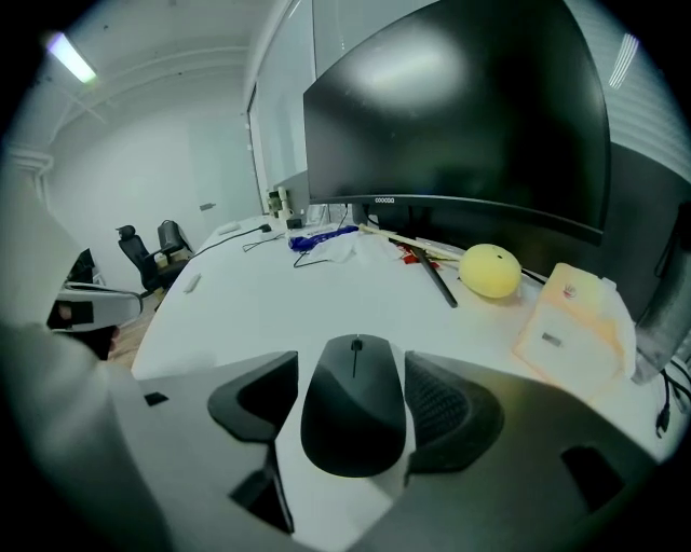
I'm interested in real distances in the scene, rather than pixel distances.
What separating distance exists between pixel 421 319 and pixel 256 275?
0.968 feet

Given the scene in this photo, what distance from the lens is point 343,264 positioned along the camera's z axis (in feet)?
0.997

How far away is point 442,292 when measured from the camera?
200 millimetres

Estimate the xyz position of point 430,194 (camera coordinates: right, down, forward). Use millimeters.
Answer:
(116, -114, 206)

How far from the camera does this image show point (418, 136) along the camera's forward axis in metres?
0.181

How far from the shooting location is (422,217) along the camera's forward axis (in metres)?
0.333

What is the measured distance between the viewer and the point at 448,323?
0.154 metres

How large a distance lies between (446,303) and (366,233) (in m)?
0.262

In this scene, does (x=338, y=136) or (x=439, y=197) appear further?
(x=338, y=136)

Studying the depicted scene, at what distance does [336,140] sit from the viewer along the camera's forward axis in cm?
30.7

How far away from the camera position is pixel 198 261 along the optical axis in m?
0.429

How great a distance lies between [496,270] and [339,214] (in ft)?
1.812

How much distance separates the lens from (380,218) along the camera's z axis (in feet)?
1.432

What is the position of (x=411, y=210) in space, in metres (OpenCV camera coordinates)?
(0.129, -0.132, 0.311)

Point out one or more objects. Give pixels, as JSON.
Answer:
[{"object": "black computer mouse", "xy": [355, 404]}]

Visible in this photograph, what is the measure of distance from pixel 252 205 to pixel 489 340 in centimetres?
282.4

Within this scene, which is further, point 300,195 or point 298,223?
point 300,195

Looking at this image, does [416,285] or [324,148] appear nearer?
[416,285]
